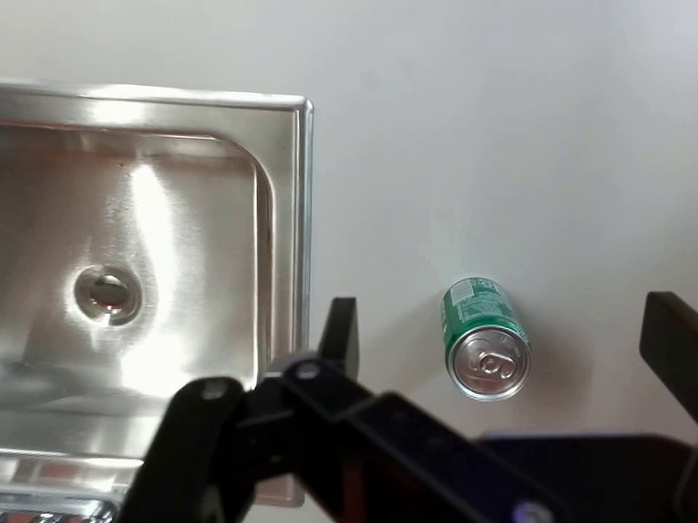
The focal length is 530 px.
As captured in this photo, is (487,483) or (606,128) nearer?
(487,483)

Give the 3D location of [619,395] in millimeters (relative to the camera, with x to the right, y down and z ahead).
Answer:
(230, 114, 433)

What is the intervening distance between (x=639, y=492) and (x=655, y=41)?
1.264 ft

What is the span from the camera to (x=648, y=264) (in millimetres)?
402

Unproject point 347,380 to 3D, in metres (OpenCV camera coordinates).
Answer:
(0.000, 0.025, 0.114)

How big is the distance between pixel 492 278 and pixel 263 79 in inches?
9.21

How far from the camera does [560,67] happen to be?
37.6 centimetres

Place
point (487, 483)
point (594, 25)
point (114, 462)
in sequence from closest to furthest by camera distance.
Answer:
point (487, 483)
point (594, 25)
point (114, 462)

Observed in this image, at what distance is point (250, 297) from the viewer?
19.22 inches

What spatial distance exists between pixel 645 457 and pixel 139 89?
426 millimetres

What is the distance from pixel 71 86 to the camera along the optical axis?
0.42 m

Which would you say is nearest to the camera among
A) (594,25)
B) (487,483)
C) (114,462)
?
(487,483)

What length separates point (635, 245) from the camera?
400 millimetres

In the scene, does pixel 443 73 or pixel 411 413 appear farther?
pixel 443 73

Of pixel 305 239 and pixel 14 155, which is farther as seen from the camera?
pixel 14 155

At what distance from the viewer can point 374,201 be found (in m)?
0.42

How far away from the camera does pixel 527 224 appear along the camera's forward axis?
407 mm

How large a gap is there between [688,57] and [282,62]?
0.968 feet

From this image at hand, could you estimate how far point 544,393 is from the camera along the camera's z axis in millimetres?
442

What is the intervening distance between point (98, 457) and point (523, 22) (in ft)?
1.72

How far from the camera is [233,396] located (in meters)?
0.11

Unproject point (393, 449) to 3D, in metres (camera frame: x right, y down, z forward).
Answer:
(0.007, 0.030, 0.084)
